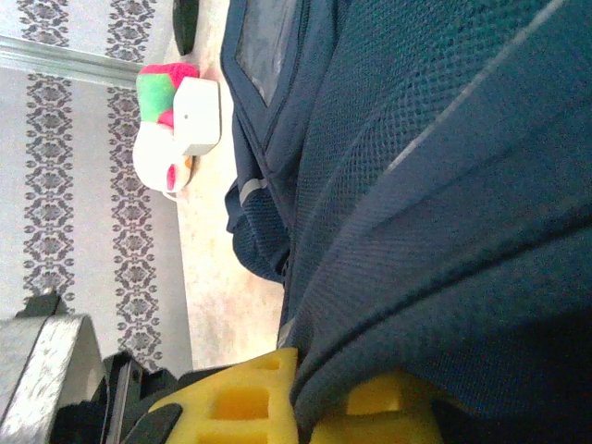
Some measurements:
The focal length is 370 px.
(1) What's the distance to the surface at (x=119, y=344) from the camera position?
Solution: 61.5 cm
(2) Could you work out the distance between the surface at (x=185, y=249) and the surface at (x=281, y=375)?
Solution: 58.4 cm
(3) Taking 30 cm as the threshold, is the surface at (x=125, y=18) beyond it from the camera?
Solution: Yes
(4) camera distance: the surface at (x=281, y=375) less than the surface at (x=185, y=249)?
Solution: Yes
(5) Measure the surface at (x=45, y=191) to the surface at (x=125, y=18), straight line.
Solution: 34.1 cm
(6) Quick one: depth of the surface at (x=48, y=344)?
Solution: 9.1 cm
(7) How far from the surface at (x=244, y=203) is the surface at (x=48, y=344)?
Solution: 20.6 cm
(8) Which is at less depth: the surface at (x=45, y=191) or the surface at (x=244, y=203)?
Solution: The surface at (x=244, y=203)
